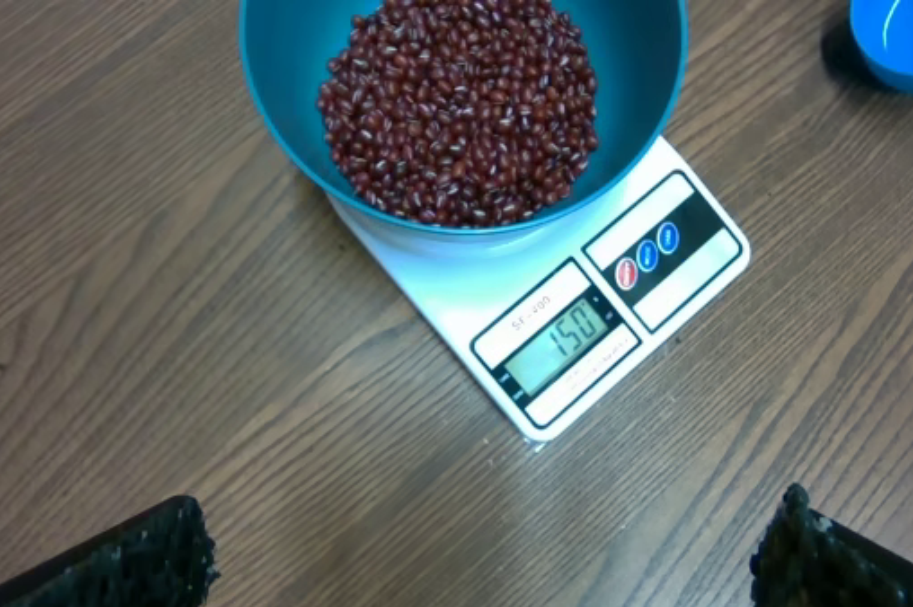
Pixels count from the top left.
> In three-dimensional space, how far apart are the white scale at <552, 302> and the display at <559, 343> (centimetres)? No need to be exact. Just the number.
2
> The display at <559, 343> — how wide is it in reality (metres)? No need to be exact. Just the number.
0.02
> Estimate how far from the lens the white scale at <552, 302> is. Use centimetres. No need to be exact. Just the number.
29
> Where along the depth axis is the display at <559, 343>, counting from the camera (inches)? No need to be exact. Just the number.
11
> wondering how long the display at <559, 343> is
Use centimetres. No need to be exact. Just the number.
5
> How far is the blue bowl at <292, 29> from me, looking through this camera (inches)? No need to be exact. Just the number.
9
